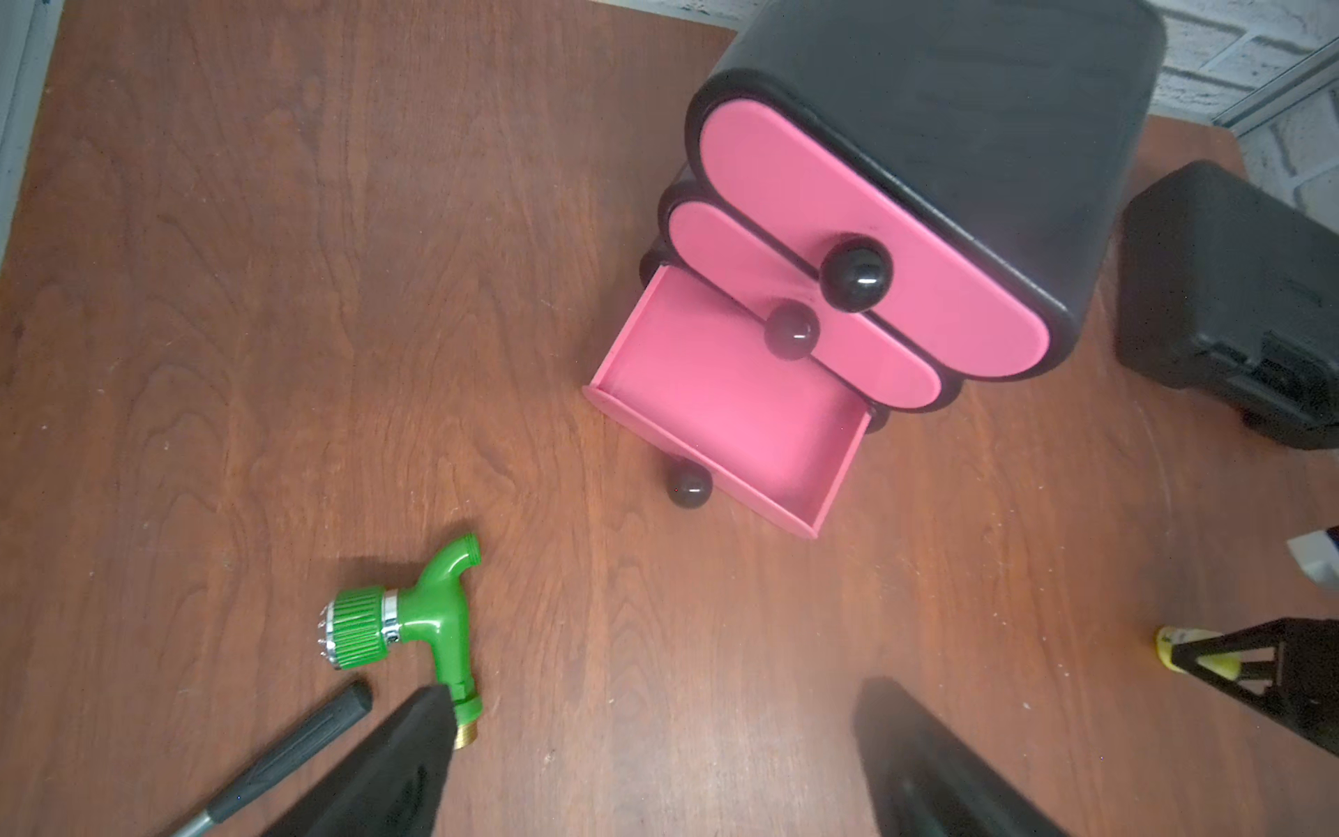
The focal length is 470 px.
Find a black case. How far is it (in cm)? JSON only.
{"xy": [978, 102], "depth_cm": 20.1}
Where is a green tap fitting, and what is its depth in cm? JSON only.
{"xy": [374, 617], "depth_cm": 24.7}
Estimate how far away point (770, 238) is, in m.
0.236
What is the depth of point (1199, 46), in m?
0.491
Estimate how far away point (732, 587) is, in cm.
32.5
